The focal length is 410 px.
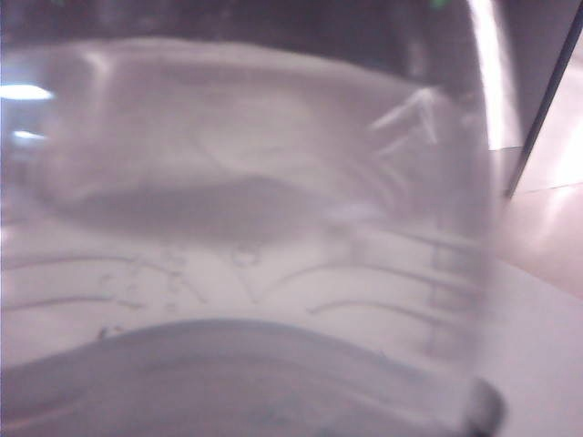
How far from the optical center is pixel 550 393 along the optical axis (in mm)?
237

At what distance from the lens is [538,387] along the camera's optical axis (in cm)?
24.1

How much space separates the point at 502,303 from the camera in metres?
0.301

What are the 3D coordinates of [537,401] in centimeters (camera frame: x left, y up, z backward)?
(-13.5, -10.3, -23.3)

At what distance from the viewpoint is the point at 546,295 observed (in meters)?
0.314

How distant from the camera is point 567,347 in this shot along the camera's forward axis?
0.269m

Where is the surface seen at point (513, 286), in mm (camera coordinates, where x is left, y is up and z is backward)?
(-166, -53, -319)

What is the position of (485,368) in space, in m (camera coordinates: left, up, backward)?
(-0.113, -0.090, -0.249)

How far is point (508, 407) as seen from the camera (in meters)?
0.228

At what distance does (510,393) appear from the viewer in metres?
0.235

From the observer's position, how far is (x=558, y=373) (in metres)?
0.250

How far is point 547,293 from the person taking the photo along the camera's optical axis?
31.5 centimetres
